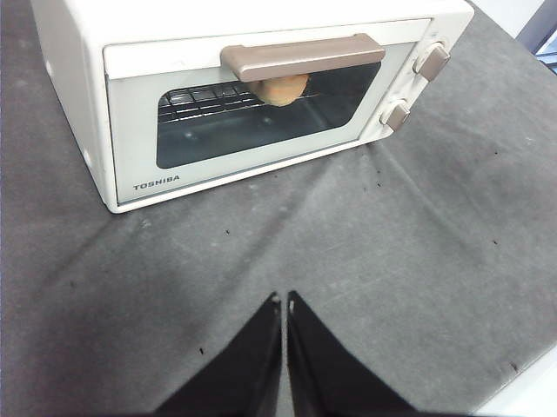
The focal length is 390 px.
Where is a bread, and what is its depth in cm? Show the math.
Pixel: (284, 89)
Opposite edges: (257, 95), (305, 88)
Apparent size = √((305 - 257)² + (95 - 88)²) = 49 px
Real size ≈ 4.6 cm
Distance from the camera = focal length · real size / apparent size = 390 · 4.6 / 49 = 36.6 cm
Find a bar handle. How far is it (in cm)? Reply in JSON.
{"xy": [301, 57], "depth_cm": 28.0}
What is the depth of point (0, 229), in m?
0.345
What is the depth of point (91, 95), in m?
0.250
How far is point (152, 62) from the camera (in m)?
0.247
